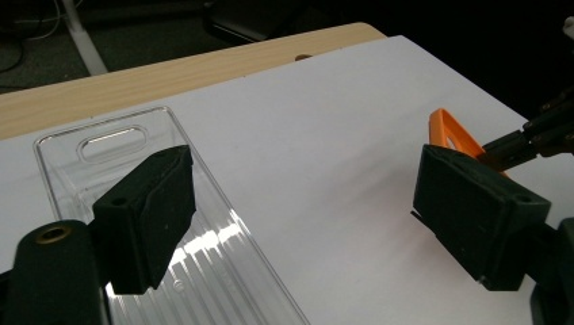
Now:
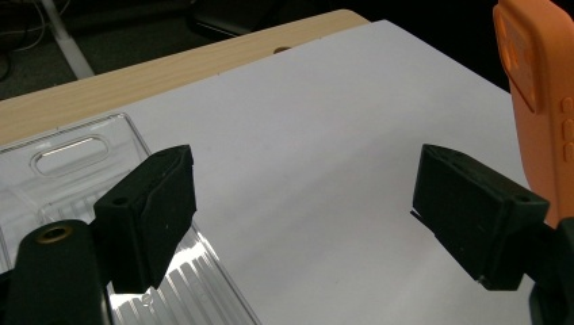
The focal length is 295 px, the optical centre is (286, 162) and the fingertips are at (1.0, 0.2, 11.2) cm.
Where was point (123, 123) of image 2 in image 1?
[165, 116]
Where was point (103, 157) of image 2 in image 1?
[140, 148]
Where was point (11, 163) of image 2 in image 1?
[62, 146]
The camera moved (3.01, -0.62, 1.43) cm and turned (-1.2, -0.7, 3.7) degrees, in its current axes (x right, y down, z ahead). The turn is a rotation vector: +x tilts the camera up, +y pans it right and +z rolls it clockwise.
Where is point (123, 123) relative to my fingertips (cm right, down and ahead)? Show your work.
Same point in image 1: (165, 116)
Lens distortion: small
Without the rotation = (165, 116) rotated by (1.2, 0.7, -3.7) degrees = (166, 118)
Shift in x = 166 - 123 = 43 px
Pixels from centre = 166 - 286 = -120 px
Depth = (focal length * move right - pixels from centre * move ahead) / shift = (295 * 3.01 - (-120) * 1.43) / 43 = (887.95 - (-171.6)) / 43 = 1059.55 / 43 = 24.6 cm
Right of the camera ~ -13.7 cm
Down from the camera ~ -3.3 cm
Offset = (right, down, depth) - fingertips = (-13.7, -3.3, 24.6) - (1.0, 0.2, 11.2) = (-14.7, -3.5, 13.4) cm
Is that point where the fingertips would close? no
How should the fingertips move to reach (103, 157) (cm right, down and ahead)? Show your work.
Same point in image 1: (140, 148)
Lens distortion: small
Without the rotation = (140, 148) rotated by (1.2, 0.7, -3.7) degrees = (144, 151)
Shift in x = 144 - 103 = 41 px
Pixels from centre = 144 - 286 = -142 px
Depth = (focal length * move right - pixels from centre * move ahead) / shift = (295 * 3.01 - (-142) * 1.43) / 41 = (887.95 - (-203.06)) / 41 = 1091.01 / 41 = 26.6 cm
Right of the camera ~ -16.7 cm
Down from the camera ~ -0.4 cm
Offset = (right, down, depth) - fingertips = (-16.7, -0.4, 26.6) - (1.0, 0.2, 11.2) = (-17.7, -0.6, 15.4) cm
Is that point where the fingertips would close? no
